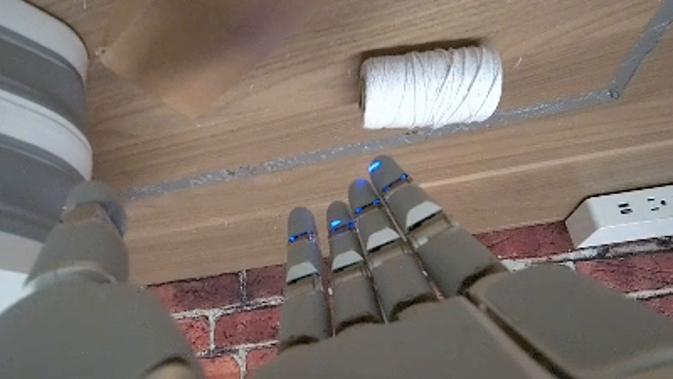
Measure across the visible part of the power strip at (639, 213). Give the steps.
True span ≈ 6.3 cm
Edge pixels: (636, 191), (643, 238)
Span in pixels = √((643 - 636)² + (238 - 191)²) = 48 px
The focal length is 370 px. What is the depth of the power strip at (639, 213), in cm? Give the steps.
Depth = focal length × true span / span in pixels = 370 × 6.3 / 48 = 48.6 cm
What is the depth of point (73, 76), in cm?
24.6
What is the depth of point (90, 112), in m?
0.32
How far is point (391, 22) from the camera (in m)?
0.27
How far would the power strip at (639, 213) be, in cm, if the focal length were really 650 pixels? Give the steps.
Depth = focal length × true span / span in pixels = 650 × 6.3 / 48 = 85.3 cm
